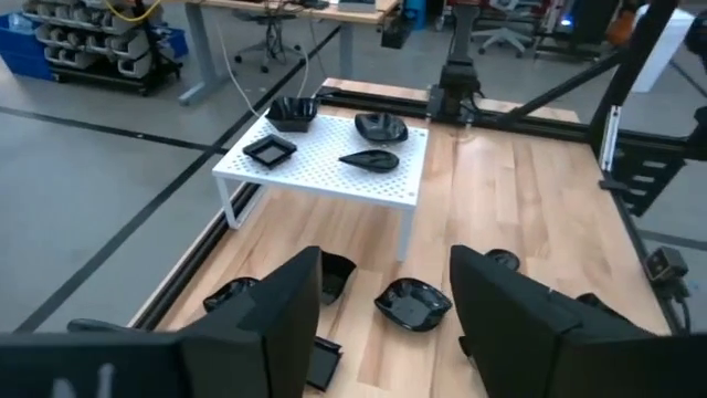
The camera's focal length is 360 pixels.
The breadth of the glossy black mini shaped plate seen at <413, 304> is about 8.4 centimetres.
